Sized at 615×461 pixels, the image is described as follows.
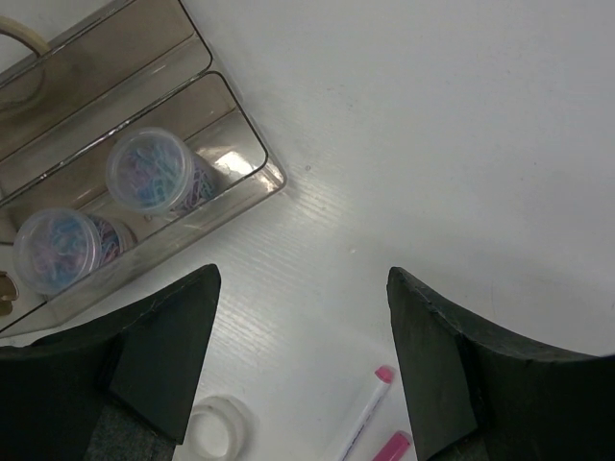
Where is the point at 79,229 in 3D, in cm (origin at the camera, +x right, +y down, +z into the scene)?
(-16.4, 0.0, 25.9)

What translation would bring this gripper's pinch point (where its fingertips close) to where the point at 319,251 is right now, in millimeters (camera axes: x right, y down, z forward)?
(8, -1, 135)

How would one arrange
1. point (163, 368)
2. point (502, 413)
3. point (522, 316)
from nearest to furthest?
point (502, 413), point (163, 368), point (522, 316)

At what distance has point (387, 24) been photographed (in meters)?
0.298

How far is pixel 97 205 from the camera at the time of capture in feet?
1.019

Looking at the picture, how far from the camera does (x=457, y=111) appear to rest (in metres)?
0.283

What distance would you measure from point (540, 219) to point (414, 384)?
0.695 feet

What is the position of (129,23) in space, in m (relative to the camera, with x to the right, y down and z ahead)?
(-0.139, -0.153, 0.278)

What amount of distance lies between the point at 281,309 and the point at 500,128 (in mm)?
211

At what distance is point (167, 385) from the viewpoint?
0.101 meters

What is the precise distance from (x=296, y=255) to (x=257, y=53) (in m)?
0.170

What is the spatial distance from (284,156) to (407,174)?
9.5 centimetres

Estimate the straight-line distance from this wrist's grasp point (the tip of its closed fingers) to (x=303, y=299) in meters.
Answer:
0.136

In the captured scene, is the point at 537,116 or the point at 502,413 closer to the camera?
the point at 502,413

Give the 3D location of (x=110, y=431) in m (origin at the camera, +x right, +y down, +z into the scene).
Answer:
(-0.041, 0.041, 0.075)

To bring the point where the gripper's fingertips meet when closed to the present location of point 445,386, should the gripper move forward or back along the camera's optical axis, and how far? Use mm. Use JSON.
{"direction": "back", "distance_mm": 68}

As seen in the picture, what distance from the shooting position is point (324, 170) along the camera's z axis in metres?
0.291

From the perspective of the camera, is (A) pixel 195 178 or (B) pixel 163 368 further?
(A) pixel 195 178

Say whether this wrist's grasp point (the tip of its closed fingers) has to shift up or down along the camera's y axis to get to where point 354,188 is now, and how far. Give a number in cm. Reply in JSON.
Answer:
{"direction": "up", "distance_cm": 4.9}

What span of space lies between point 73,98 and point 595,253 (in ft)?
1.399

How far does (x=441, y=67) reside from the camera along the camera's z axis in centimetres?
28.8

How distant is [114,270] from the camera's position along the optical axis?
0.882ft

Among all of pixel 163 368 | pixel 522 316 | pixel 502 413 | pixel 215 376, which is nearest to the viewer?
pixel 502 413

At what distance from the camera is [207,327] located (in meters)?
0.136

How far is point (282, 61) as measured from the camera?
12.04 inches

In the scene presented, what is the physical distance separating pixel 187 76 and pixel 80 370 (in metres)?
0.300

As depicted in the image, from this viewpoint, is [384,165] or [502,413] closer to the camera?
[502,413]
